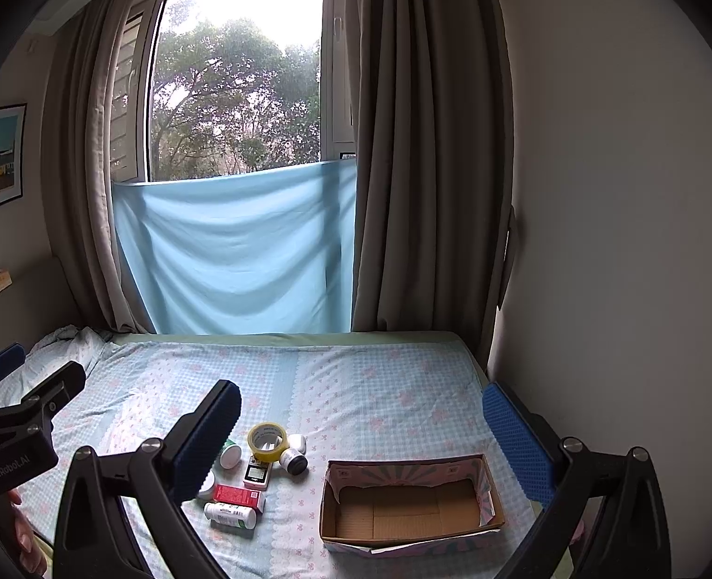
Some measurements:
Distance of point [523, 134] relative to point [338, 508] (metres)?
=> 1.164
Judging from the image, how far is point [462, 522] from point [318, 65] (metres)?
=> 1.520
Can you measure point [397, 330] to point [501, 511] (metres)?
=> 0.813
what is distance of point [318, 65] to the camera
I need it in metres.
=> 0.905
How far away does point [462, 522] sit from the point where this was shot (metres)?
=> 0.402
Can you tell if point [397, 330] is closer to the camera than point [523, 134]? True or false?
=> False.
